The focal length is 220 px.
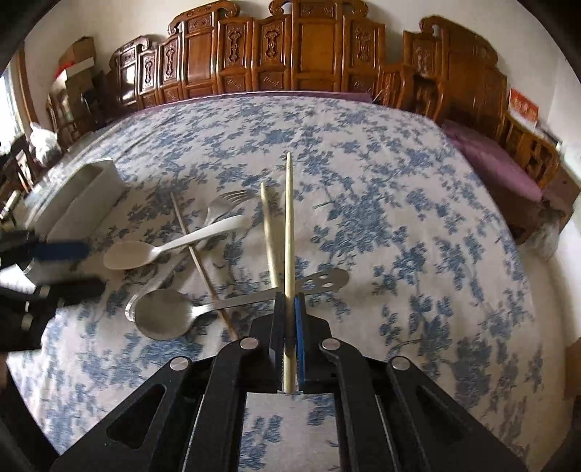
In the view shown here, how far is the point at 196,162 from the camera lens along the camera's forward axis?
11.54 inches

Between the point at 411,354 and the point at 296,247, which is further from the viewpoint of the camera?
the point at 296,247

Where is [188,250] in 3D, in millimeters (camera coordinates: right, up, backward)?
(-92, -5, -190)

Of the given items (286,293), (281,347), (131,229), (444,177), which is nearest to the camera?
(281,347)

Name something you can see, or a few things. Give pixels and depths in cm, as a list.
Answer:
- metal fork (225,203): 21.7 cm
- thin brown chopstick (196,254): 18.6 cm
- metal spoon (163,316): 14.3 cm
- floral tablecloth (363,174): 25.9 cm

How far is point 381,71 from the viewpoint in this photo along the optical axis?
0.76m

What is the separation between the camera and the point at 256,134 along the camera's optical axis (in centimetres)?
34.3

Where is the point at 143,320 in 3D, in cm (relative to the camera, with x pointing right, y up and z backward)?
(-10.7, -5.6, -13.3)

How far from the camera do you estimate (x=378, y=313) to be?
0.494 ft

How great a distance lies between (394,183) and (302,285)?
18.2 centimetres

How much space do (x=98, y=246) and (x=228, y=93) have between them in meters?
1.21

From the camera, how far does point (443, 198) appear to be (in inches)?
9.17

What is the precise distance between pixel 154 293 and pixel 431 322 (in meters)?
0.22

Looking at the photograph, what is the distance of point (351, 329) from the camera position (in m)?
0.14

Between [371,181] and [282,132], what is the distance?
18.3 cm

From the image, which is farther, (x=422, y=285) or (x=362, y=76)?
(x=362, y=76)

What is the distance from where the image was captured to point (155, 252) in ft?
0.60

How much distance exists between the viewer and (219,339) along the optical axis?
142 mm
